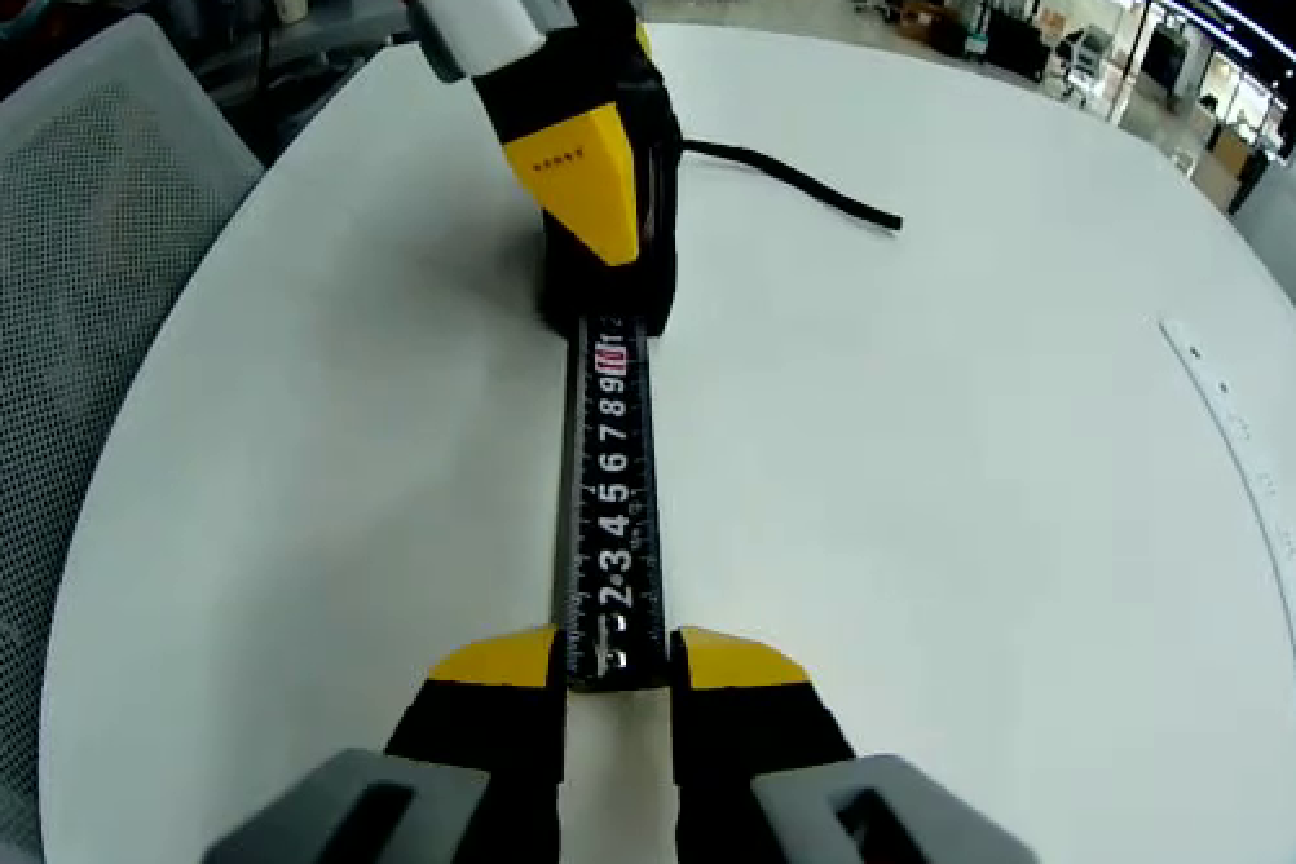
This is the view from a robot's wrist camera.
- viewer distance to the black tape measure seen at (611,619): 4.6 inches
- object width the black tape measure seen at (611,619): 0.9 inches
